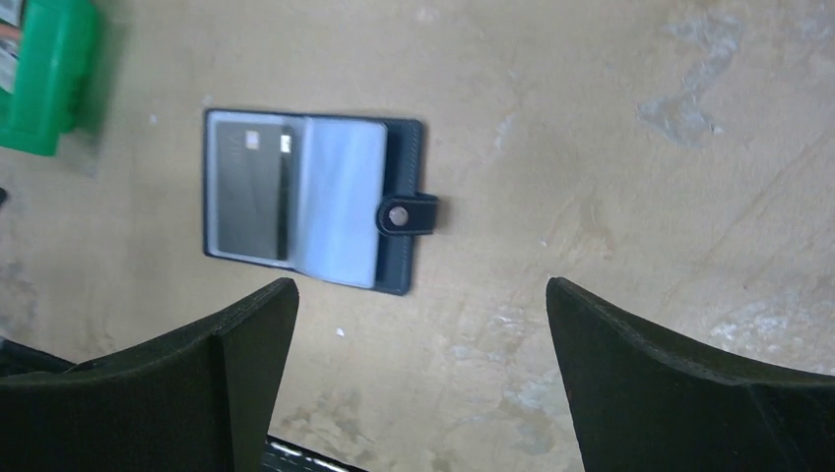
Question: how far till the fingertips are even with the card holder near (317, 210)
Give it in millimeters. A rough figure will do. Answer in JSON.
Answer: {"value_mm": 95}

Question: Which way, and how far, should the hand shift sideways to be centered on the card holder near (317, 210)? Give it in millimeters. A rough figure will do. Answer in JSON. Use signs: + is left.
Answer: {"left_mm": 64}

